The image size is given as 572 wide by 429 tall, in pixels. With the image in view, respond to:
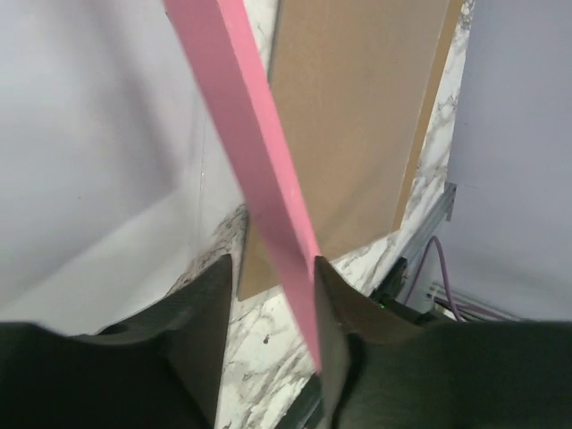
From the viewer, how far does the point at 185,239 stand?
191mm

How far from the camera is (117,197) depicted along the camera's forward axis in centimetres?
15.2

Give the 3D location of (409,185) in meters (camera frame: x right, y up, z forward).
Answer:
(0.156, 0.043, 0.453)

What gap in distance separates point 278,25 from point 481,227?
0.62 meters

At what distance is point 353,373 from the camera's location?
6.6 cm

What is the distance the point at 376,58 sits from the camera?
288mm

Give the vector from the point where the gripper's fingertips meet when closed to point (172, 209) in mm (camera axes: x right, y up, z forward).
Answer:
(-53, 24, 28)

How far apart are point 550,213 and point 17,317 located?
0.70m

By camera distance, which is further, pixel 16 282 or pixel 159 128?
pixel 159 128

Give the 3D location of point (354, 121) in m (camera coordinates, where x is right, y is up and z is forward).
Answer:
(0.055, 0.082, 0.293)

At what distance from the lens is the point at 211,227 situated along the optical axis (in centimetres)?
20.3

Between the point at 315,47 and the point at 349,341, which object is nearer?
the point at 349,341

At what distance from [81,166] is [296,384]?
33.2cm

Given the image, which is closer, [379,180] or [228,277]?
[228,277]

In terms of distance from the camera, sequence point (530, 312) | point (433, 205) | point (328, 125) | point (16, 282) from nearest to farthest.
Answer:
1. point (16, 282)
2. point (328, 125)
3. point (433, 205)
4. point (530, 312)

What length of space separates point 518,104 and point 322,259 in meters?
0.52

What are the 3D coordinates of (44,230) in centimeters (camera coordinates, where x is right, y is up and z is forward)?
(-9.4, -0.4, 13.3)

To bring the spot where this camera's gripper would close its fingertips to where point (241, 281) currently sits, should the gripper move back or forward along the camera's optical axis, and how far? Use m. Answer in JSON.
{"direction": "forward", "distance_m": 0.093}

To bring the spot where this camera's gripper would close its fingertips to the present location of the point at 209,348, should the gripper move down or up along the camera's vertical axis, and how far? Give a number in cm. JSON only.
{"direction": "down", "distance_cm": 2.1}

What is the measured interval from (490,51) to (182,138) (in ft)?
1.64

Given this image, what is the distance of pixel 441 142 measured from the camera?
525mm

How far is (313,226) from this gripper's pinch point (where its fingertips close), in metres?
0.15

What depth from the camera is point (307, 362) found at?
0.39m

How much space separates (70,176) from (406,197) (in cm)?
40.3

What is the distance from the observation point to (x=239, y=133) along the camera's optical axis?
0.408 feet

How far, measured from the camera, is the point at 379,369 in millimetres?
50

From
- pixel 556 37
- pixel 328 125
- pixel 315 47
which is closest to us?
pixel 315 47
